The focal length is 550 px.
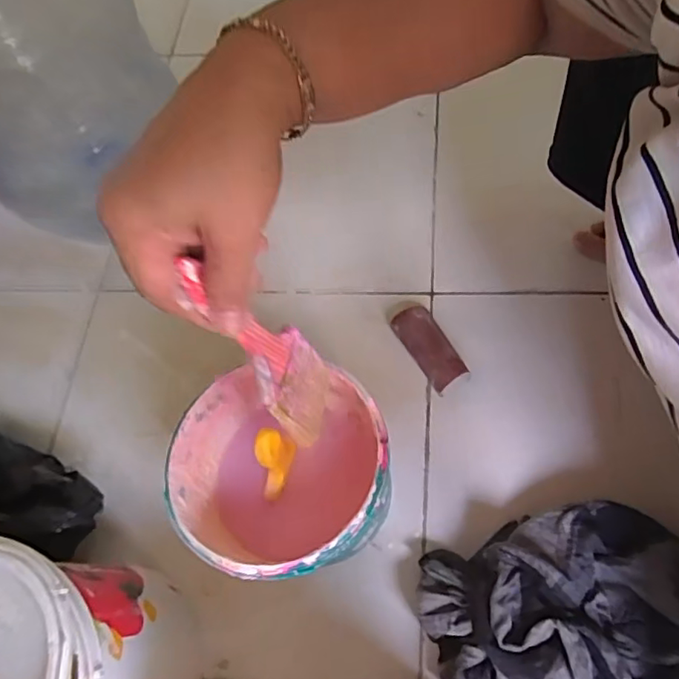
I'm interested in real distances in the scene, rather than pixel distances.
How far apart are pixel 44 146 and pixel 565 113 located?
20.97 inches

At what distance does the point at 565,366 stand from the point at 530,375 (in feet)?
0.125

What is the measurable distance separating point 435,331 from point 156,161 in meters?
0.372

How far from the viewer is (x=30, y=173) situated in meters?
0.647

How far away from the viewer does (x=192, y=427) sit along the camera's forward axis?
1.489 feet

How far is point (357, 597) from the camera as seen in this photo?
510 mm

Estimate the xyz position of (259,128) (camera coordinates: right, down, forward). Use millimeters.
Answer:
(-32, -92, 251)

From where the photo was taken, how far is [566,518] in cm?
45.2

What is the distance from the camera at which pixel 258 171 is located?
0.255m

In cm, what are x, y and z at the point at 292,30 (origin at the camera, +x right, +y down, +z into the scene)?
(-1.9, -13.9, 25.6)

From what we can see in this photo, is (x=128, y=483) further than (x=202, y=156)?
Yes

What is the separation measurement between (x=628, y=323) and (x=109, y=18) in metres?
0.608

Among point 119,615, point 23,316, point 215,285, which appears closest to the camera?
point 215,285

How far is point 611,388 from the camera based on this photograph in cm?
53.0

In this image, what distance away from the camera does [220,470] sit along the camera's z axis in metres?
0.496

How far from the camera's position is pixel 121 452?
609mm

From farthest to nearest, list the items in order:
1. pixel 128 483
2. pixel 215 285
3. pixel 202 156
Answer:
pixel 128 483
pixel 215 285
pixel 202 156

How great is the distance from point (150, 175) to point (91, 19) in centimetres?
44.8

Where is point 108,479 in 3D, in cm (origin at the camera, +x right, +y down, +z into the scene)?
(-22.6, 14.3, 60.4)

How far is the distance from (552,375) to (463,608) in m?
0.248

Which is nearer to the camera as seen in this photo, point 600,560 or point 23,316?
point 600,560

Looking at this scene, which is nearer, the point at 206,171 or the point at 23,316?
the point at 206,171

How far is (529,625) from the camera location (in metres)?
0.404
